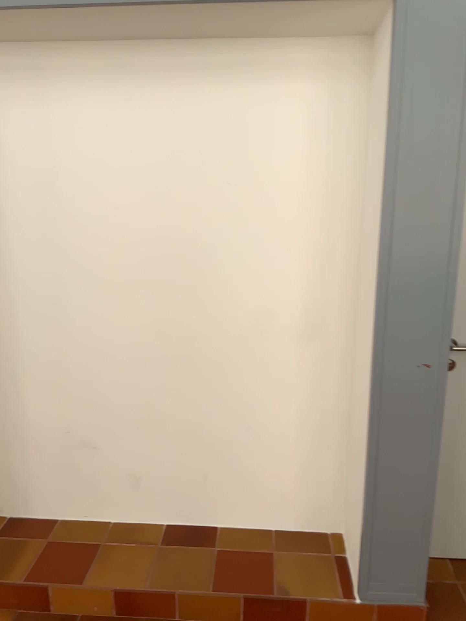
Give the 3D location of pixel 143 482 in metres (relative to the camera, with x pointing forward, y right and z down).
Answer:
(2.33, -0.40, 0.81)

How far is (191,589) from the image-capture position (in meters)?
1.96

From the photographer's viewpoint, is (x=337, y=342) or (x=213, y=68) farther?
(x=337, y=342)

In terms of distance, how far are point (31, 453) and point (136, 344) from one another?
73 cm

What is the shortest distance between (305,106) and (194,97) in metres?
0.43

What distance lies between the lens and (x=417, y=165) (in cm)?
158

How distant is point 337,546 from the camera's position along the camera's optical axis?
2.17 meters

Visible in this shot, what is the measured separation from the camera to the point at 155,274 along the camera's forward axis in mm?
2117

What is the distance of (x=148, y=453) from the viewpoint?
7.54 ft

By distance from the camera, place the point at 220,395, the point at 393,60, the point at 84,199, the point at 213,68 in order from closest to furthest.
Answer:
1. the point at 393,60
2. the point at 213,68
3. the point at 84,199
4. the point at 220,395

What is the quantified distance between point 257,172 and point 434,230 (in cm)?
72

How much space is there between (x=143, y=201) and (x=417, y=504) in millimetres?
1536

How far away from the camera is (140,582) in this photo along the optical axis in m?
2.01

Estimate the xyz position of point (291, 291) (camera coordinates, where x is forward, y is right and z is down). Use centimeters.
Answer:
(210, 24, -5)

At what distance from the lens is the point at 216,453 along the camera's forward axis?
89.7 inches

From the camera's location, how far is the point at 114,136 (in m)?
2.00

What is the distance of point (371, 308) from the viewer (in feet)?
5.86

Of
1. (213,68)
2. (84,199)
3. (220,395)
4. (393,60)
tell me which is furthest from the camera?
(220,395)

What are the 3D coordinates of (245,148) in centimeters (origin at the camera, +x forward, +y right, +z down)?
(199, 5, -60)

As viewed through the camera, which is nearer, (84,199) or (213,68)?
(213,68)

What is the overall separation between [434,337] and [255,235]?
0.78m

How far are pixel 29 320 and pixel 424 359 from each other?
5.20ft
